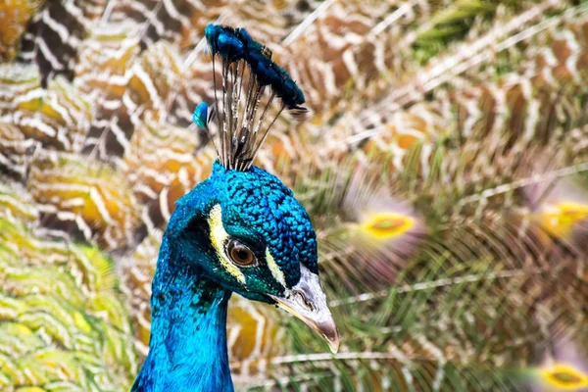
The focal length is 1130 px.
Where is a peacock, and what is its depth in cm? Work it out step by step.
Pixel: (232, 233)
Edges: (203, 389), (262, 45)
Size in pixels = √((262 − 203)² + (389 − 45)²) = 349 px
Actual size ≈ 13.0 cm
Distance = focal length × actual size / size in pixels = 1130 × 13.0 / 349 = 42.1 cm
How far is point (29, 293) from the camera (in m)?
0.558
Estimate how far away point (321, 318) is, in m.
0.399
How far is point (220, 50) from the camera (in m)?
0.412
